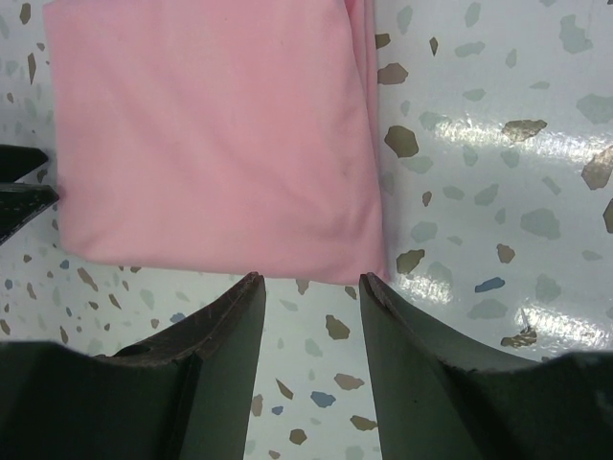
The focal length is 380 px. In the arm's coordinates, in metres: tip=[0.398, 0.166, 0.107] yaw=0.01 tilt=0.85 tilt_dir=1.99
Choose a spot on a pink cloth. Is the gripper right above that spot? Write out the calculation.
Pink cloth: at (215, 120)
Where the gripper would land: (368, 252)
Gap right in the image ≈ -0.094 m
Gap up in the image ≈ 0.080 m
Image right, in the arm's axes = (cos(yaw), sin(yaw)) = (cos(0.01), sin(0.01)) = (1.000, 0.010)
Image up, in the arm's axes = (-sin(yaw), cos(yaw)) = (-0.010, 1.000)
Move = gap right × image right + gap up × image up = -0.094 × (1.000, 0.010) + 0.080 × (-0.010, 1.000) = (-0.095, 0.079) m
New position = tip + move = (0.398, 0.166) + (-0.095, 0.079) = (0.303, 0.245) m
Distance to move = √((-0.095)² + 0.079²) = 0.124 m
Lined up (within 0.02 m)? 0.124 ≥ 0.02, so no
